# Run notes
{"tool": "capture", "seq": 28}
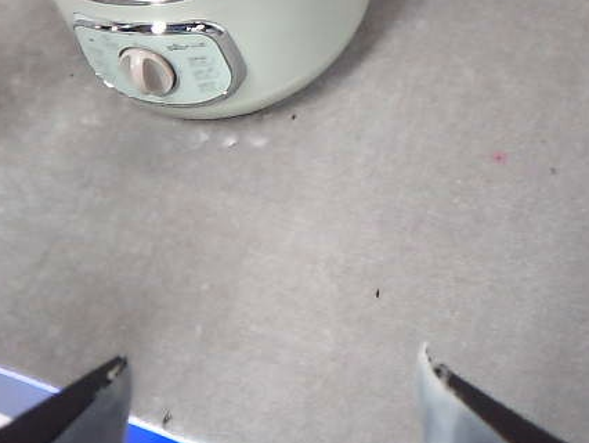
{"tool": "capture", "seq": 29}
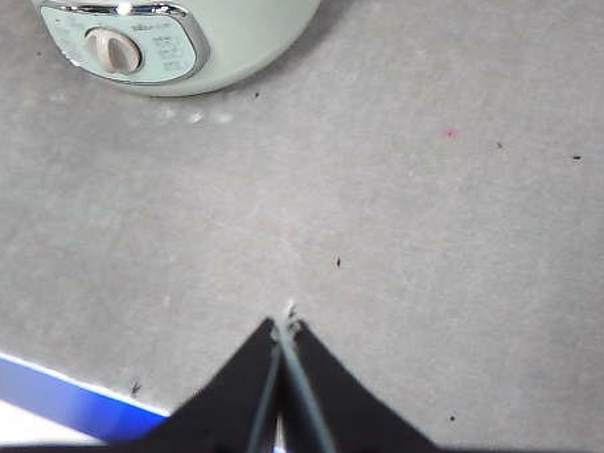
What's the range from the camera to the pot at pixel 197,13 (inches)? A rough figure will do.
About 16 inches.
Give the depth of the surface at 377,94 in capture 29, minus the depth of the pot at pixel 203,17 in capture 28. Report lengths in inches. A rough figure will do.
3 inches.
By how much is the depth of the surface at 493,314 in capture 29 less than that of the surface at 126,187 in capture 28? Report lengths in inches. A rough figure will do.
4 inches.
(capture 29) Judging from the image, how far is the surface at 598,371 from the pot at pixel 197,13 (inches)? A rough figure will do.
About 13 inches.
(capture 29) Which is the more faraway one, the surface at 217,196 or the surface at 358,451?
The surface at 217,196.
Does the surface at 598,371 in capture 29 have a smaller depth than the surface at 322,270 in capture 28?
Yes.
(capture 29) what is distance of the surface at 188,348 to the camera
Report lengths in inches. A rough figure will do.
About 16 inches.
